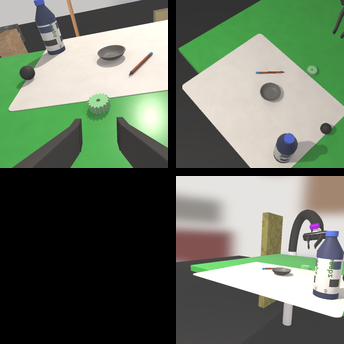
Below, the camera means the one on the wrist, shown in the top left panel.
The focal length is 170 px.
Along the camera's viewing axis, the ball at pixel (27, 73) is 45 cm out.
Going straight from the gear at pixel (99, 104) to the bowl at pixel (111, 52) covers 23 cm.
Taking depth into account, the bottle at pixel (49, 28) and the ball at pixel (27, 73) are 17 cm apart.
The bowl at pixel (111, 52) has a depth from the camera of 49 cm.
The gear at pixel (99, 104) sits 30 cm from the camera.
